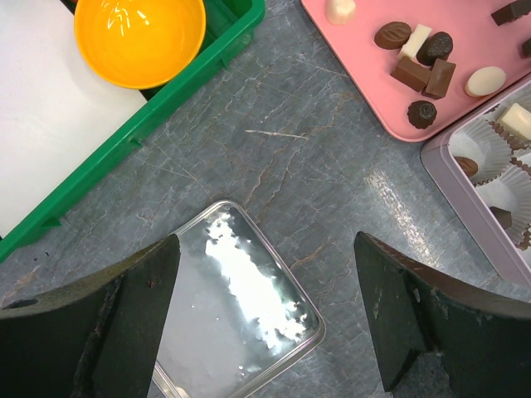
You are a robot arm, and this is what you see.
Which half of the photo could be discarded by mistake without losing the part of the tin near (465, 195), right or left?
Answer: left
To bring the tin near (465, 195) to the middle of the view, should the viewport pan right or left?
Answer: right
